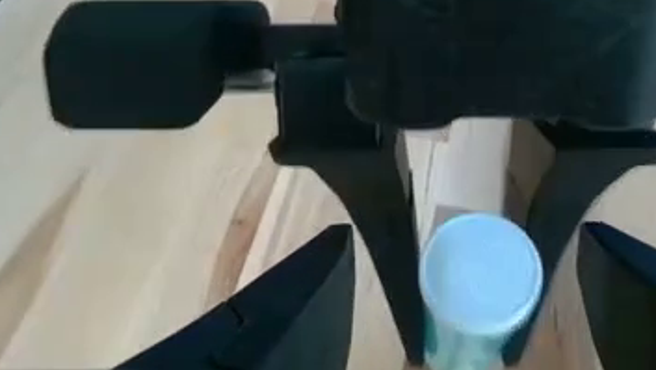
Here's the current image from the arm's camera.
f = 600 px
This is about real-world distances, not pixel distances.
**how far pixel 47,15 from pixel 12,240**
6.4 in

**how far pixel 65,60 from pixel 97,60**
0.2 in

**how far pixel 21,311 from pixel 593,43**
12.1 in

